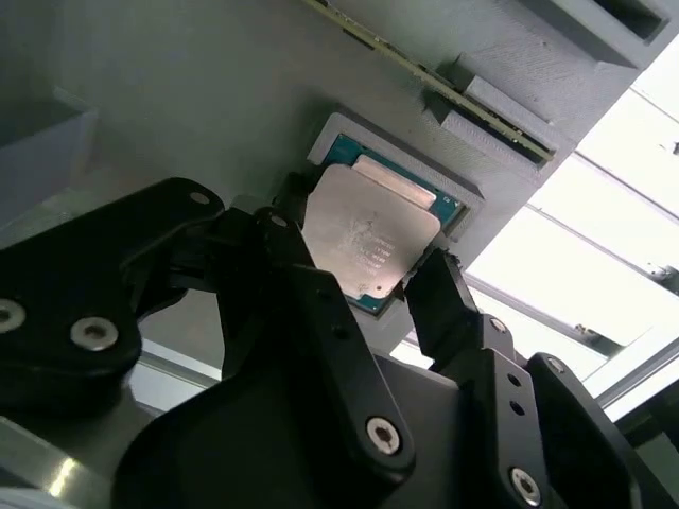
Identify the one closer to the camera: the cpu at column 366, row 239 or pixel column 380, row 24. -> Pixel column 380, row 24.
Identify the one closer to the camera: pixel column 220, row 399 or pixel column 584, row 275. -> Pixel column 220, row 399.
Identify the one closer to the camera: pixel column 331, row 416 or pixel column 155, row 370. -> Pixel column 331, row 416.
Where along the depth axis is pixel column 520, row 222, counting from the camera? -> 15.8 cm.
